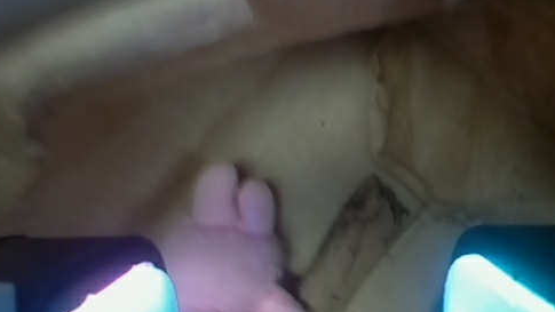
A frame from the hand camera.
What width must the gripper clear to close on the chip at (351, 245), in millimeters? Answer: Roughly 20 mm
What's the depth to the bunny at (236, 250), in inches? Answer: Roughly 4.9 in
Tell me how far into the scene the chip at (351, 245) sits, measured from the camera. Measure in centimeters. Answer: Roughly 13.4 cm
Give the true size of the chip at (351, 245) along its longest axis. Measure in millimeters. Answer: Roughly 54 mm
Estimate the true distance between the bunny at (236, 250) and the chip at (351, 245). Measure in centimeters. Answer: Roughly 4.1 cm
